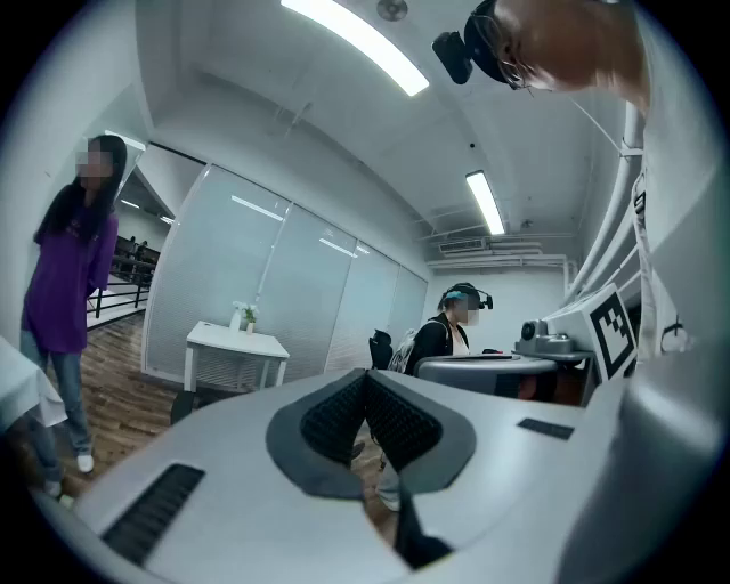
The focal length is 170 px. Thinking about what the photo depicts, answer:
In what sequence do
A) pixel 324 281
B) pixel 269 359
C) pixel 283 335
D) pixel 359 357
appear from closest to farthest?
pixel 269 359 < pixel 283 335 < pixel 324 281 < pixel 359 357

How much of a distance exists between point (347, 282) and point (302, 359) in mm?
1198

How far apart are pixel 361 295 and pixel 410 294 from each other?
1.261 metres

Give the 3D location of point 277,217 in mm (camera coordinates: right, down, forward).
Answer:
(-1009, -832, 1763)

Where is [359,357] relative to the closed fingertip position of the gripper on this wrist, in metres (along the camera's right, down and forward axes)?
(-0.104, 1.022, 2.501)

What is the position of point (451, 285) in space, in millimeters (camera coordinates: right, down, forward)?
(1874, -88, 3560)

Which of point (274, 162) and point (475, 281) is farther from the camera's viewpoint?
point (475, 281)

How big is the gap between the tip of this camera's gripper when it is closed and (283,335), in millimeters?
2058

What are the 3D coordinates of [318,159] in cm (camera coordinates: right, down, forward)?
(-64.6, -179.7, 198.9)

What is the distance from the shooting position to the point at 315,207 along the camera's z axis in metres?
2.039

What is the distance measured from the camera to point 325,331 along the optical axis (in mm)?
2220

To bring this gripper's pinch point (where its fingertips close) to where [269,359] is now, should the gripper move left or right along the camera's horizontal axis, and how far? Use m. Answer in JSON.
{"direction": "left", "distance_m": 0.794}

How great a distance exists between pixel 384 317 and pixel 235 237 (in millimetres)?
2445

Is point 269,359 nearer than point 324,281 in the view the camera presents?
Yes

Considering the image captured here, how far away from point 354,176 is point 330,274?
1.595m

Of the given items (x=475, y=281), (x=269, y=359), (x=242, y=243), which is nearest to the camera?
(x=269, y=359)

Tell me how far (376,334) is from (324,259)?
120.0cm

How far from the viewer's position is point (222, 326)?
4.549 feet

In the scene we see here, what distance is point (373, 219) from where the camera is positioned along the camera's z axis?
267.6 cm

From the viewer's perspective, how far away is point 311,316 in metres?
2.089

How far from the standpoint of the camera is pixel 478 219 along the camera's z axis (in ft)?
8.680

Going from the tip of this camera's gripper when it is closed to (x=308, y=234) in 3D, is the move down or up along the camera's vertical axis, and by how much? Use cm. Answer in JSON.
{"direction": "up", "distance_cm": 74.2}

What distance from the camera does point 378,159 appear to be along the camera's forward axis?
81.92 inches

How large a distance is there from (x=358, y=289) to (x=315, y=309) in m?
0.736

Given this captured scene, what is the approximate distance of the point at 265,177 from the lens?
1.593 m

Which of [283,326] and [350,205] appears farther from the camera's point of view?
[350,205]

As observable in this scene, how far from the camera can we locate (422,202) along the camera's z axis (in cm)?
270.2
